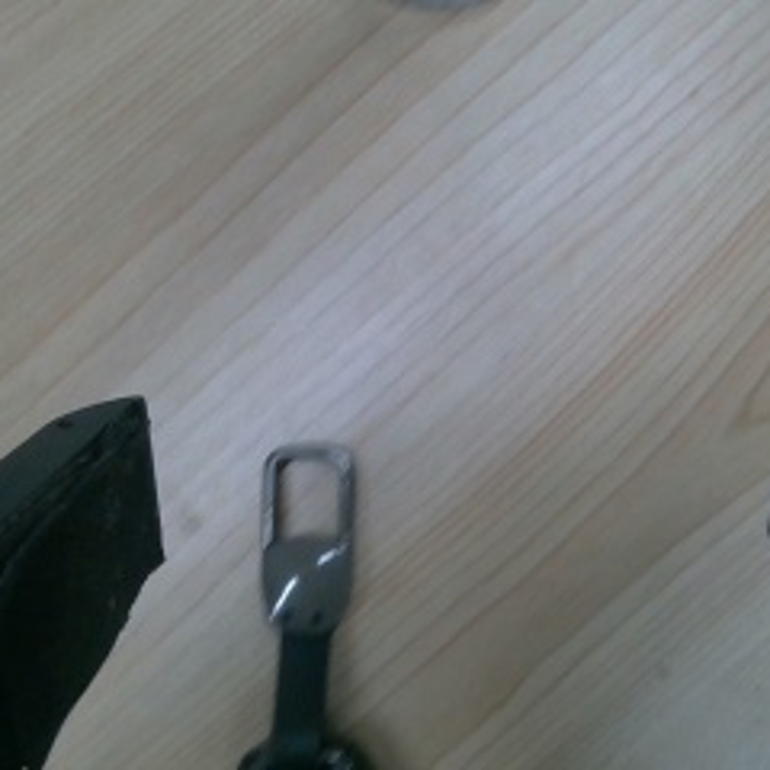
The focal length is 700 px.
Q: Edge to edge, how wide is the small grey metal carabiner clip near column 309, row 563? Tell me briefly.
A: 0.022 metres wide.
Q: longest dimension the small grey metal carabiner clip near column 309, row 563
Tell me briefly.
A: 0.044 metres.
